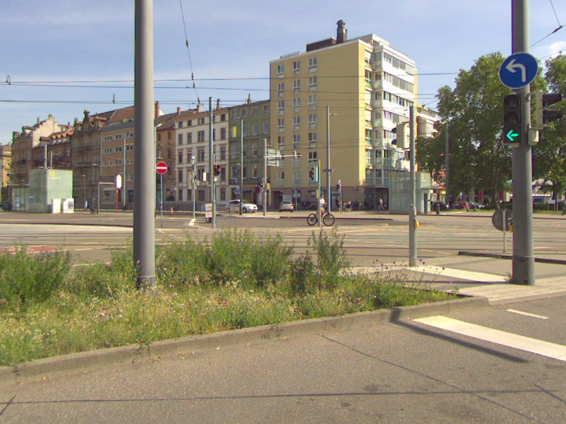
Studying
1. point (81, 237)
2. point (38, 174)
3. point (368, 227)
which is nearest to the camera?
point (81, 237)

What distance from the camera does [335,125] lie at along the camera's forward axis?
223 feet

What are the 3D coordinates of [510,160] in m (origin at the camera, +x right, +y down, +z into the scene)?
(30.50, -6.78, 67.29)

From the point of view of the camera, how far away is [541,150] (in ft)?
247

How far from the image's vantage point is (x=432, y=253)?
12827 mm

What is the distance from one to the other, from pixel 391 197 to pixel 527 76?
1718 inches

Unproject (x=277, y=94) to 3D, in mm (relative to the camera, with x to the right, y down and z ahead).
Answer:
(-987, -17843, 74187)

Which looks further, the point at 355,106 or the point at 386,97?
the point at 386,97

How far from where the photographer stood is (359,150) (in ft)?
221

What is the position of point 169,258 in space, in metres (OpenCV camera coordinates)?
(-1.85, 0.73, 7.61)

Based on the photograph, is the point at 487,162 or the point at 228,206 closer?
the point at 228,206

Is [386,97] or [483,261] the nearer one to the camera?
[483,261]

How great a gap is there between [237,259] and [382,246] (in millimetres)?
7767

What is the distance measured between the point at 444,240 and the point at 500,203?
10.1 feet

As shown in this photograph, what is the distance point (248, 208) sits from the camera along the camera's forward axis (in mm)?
53118

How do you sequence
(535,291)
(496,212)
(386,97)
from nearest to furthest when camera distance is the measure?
1. (535,291)
2. (496,212)
3. (386,97)

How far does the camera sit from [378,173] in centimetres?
6964

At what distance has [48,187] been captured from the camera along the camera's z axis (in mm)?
44232

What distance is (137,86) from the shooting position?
6.02 metres

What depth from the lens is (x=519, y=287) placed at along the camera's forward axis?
25.7ft

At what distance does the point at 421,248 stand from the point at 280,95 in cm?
6281

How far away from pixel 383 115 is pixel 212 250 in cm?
6600

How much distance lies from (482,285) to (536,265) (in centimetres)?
337
